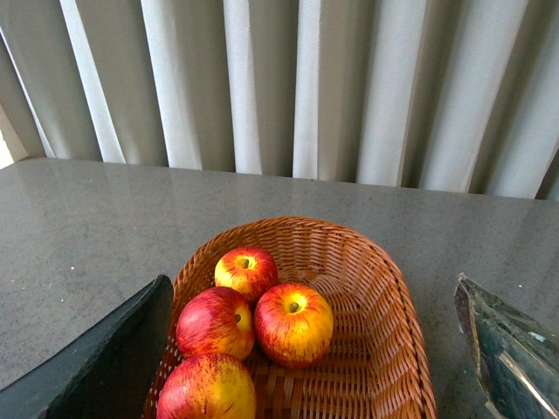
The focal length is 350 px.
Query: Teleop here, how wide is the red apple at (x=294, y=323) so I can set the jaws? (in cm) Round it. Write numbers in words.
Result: Seven centimetres.
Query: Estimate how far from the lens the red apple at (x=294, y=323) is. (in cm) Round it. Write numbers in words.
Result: Thirty centimetres.
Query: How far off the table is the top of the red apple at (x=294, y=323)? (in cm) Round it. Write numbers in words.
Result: Eight centimetres.
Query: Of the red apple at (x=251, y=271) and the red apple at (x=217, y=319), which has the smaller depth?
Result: The red apple at (x=217, y=319).
